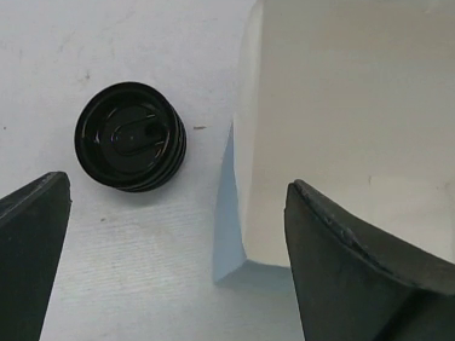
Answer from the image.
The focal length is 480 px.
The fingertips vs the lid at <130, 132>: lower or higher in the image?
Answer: lower
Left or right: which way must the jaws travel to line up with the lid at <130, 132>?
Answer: left
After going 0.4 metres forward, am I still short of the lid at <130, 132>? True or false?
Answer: false
